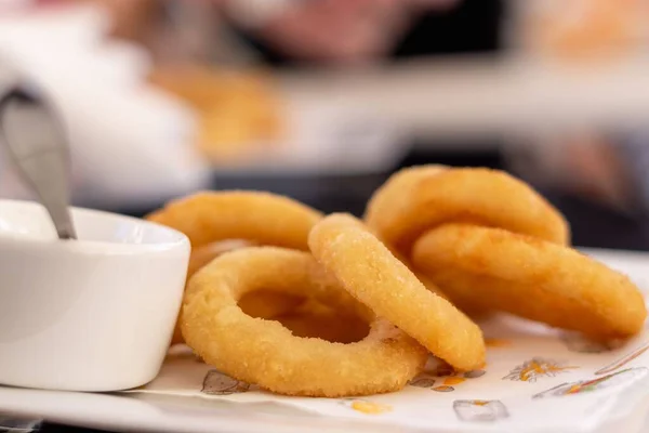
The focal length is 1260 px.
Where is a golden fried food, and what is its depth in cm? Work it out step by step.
Position in the image: (278, 342)
Edge pixels: (187, 290), (410, 377)
Size in the image = √((410 - 187)² + (377 - 290)²) = 239 px
Physical size ≈ 7.0 cm
Depth = focal length × physical size / size in the image = 1260 × 7.0 / 239 = 36.9 cm
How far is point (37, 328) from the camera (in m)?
0.350
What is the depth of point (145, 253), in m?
0.358
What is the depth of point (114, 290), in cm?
35.3
